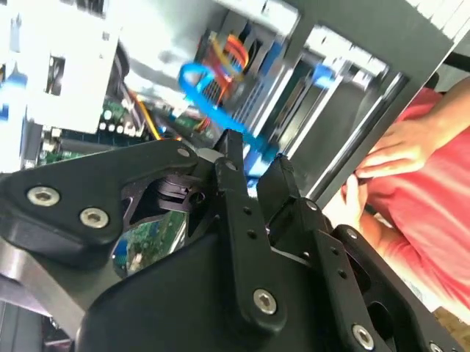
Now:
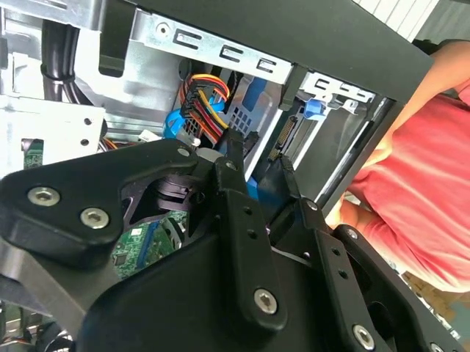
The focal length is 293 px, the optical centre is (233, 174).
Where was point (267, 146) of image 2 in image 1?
[274, 110]
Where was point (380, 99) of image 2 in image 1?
[393, 74]
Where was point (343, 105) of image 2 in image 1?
[354, 78]
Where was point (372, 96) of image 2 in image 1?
[385, 68]
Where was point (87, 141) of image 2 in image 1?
[102, 57]
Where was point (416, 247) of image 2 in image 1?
[440, 273]
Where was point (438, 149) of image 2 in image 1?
out of view
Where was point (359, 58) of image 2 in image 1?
[368, 20]
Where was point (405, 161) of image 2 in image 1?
[437, 179]
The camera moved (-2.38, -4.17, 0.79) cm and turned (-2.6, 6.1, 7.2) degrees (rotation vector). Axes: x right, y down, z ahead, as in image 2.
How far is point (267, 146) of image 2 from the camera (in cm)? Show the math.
Same point in image 1: (274, 110)
Lens distortion: small
With the camera's turn undone = (274, 110) rotated by (2.6, -6.1, -7.2) degrees = (234, 94)
Disparity in y = 94 - 146 = -52 px
Pixels from centre = 94 - 174 = -80 px
Depth = (focal length · move down - pixels from centre · move ahead) / disparity = (293 · (-4.17) - (-80) · 0.79) / (-52) = (-1221.81 - (-63.2)) / (-52) = -1158.61 / (-52) = 22.3 cm
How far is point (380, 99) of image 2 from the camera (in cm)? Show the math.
Same point in image 1: (393, 74)
Lens distortion: small
With the camera's turn undone = (393, 74) rotated by (2.6, -6.1, -7.2) degrees = (343, 47)
Disparity in y = 47 - 99 = -52 px
Pixels from centre = 47 - 174 = -127 px
Depth = (focal length · move down - pixels from centre · move ahead) / disparity = (293 · (-4.17) - (-127) · 0.79) / (-52) = (-1221.81 - (-100.33)) / (-52) = -1121.48 / (-52) = 21.6 cm
